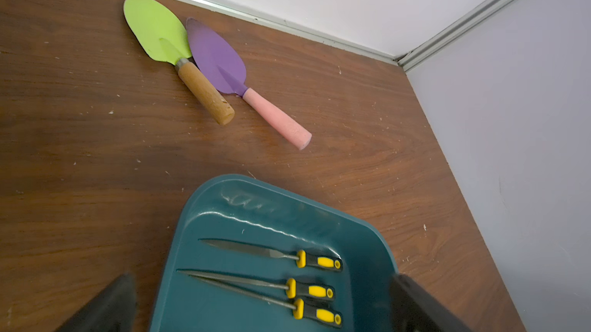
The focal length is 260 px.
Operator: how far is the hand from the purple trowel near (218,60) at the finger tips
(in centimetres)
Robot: 29.4 cm in a straight line.
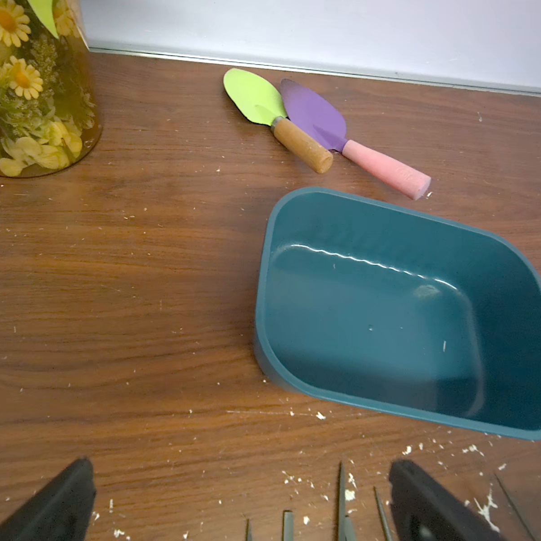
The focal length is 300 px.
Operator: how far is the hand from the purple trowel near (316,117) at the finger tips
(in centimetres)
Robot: 40.2 cm in a straight line.
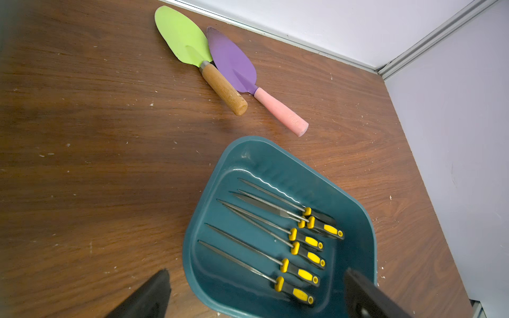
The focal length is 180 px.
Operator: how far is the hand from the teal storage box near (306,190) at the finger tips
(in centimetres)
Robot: 18.6 cm in a straight line.
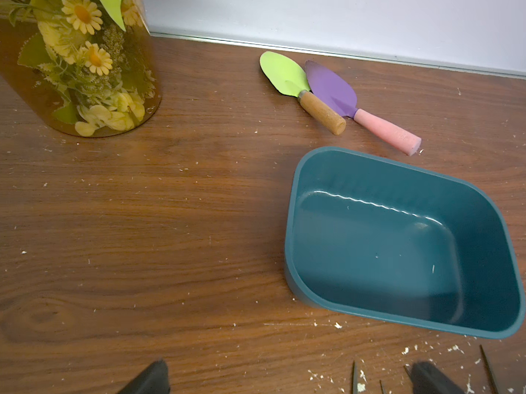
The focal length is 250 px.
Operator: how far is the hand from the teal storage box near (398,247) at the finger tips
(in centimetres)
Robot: 25.9 cm in a straight line.
